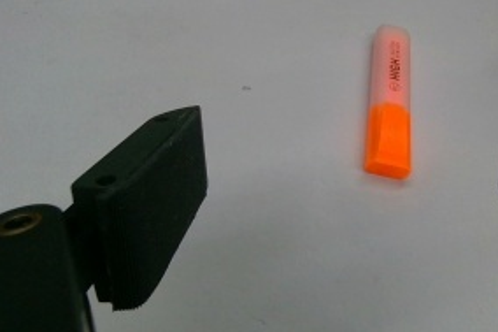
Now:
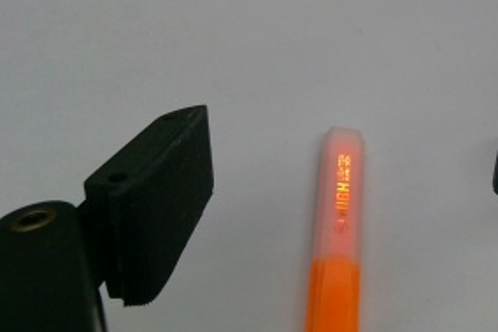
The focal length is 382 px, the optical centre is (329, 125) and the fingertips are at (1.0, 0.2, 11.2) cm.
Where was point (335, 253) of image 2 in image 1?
[391, 102]
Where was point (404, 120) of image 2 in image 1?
[440, 34]
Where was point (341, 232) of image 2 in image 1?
[395, 90]
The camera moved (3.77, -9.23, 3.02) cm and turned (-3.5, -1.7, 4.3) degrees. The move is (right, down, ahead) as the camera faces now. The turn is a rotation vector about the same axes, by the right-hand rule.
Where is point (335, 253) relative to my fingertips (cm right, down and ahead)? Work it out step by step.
In image 1: (391, 102)
Lens distortion: small
Without the rotation = (391, 102) rotated by (3.5, 1.7, -4.3) degrees = (400, 73)
Shift in y = 73 - 253 = -180 px
Pixels from centre = 73 - 125 = -52 px
Depth = (focal length * move down - pixels from centre * move ahead) / shift = (382 * (-9.23) - (-52) * 3.02) / (-180) = (-3525.86 - (-157.04)) / (-180) = -3368.82 / (-180) = 18.7 cm
Right of the camera = (x - centre x) * depth / focal length = (335 - 329) * 18.7 / 382 = 0.3 cm
Down from the camera = (y - centre y) * depth / focal length = (253 - 125) * 18.7 / 382 = 6.3 cm
Offset = (right, down, depth) - fingertips = (0.3, 6.3, 18.7) - (1.0, 0.2, 11.2) = (-0.7, 6.1, 7.5) cm
Between the fingers? no
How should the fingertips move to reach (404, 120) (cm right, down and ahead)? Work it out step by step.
In image 1: (440, 34)
Lens distortion: small
Without the rotation = (440, 34) rotated by (3.5, 1.7, -4.3) degrees = (446, -1)
Shift in y = -1 - 120 = -121 px
Pixels from centre = -1 - 125 = -126 px
Depth = (focal length * move down - pixels from centre * move ahead) / shift = (382 * (-9.23) - (-126) * 3.02) / (-121) = (-3525.86 - (-380.52)) / (-121) = -3145.34 / (-121) = 26.0 cm
Right of the camera = (x - centre x) * depth / focal length = (404 - 329) * 26.0 / 382 = 5.1 cm
Down from the camera = (y - centre y) * depth / focal length = (120 - 125) * 26.0 / 382 = -0.3 cm
Offset = (right, down, depth) - fingertips = (5.1, -0.3, 26.0) - (1.0, 0.2, 11.2) = (4.1, -0.5, 14.8) cm
Between the fingers? no
